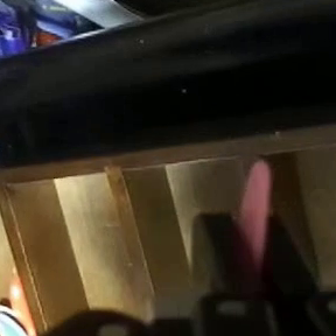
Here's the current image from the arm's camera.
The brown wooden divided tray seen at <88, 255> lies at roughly 47.6cm from the camera.
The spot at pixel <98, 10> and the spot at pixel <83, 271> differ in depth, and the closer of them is the spot at pixel <83, 271>.
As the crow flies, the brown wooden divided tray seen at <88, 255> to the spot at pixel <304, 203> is 12.9cm.
